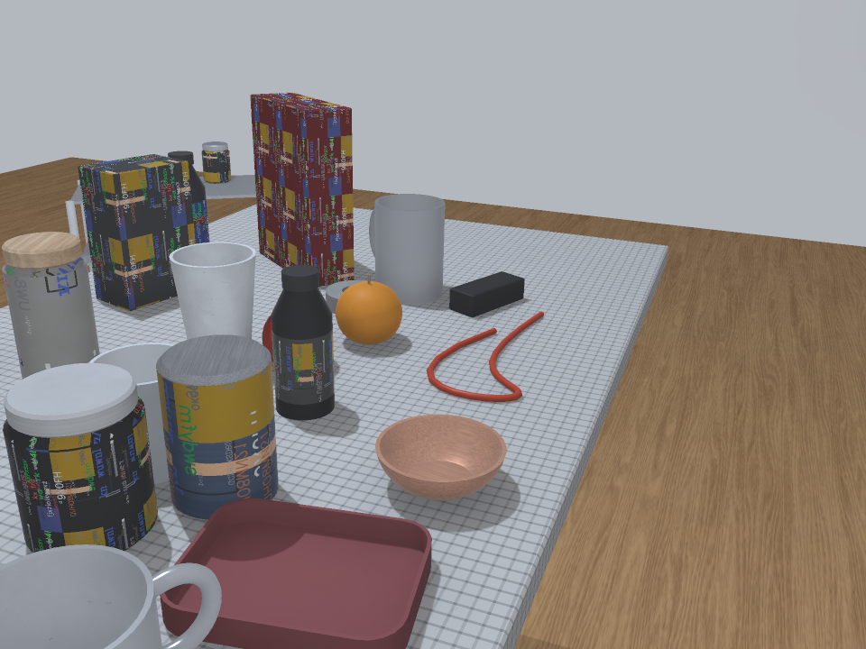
Looking through the camera, the bowl @ (x=440, y=455) is about 63.3 cm away.
Along the camera's viewing axis, the tray @ (x=306, y=577) is 50.5 cm out.
The depth of the mug @ (x=409, y=245) is 92.0 cm.
